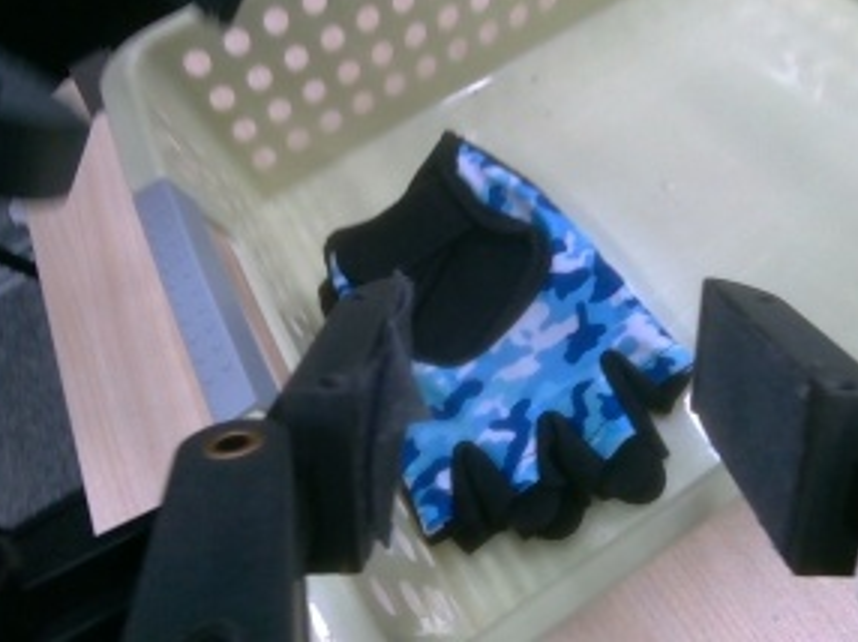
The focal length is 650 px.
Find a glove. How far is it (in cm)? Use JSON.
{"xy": [550, 364], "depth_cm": 19.2}
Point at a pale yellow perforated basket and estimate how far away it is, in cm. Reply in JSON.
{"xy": [811, 103], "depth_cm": 25.1}
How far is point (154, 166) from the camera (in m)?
0.179
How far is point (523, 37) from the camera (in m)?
0.285
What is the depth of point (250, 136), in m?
0.249
